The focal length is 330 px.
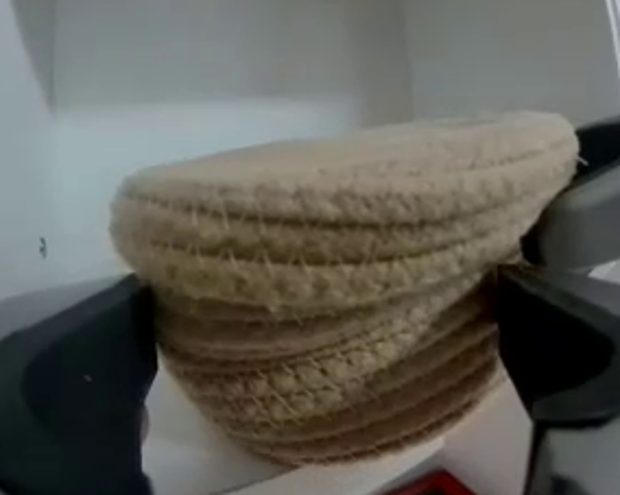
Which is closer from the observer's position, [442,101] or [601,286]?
[601,286]

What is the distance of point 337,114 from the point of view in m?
0.34

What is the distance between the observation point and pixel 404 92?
360mm

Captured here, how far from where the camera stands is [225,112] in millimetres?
290

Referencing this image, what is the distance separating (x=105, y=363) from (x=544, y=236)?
0.14m

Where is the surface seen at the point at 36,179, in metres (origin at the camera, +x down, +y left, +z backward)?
(-0.033, 0.199, -0.204)

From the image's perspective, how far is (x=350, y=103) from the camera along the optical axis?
0.34 metres

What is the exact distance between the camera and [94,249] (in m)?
0.28

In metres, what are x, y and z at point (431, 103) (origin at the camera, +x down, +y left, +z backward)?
(-0.158, -0.140, -0.333)

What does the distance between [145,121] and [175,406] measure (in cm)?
36.2

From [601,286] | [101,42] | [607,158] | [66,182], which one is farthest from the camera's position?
[66,182]

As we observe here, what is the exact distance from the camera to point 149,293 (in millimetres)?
104

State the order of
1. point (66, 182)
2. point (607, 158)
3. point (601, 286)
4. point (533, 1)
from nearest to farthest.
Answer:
point (601, 286) → point (607, 158) → point (533, 1) → point (66, 182)

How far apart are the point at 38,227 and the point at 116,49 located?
16.1 centimetres

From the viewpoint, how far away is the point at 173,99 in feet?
0.88

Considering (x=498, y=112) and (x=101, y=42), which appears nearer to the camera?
(x=101, y=42)

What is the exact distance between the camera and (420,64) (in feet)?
1.07

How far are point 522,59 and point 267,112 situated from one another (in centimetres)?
24.8

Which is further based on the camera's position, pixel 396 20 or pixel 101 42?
pixel 396 20

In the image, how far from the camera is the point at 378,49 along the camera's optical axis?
329 millimetres

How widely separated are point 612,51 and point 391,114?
0.808 feet

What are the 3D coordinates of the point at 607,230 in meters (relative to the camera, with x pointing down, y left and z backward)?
(0.002, -0.102, -0.092)

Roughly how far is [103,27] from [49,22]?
0.05 metres
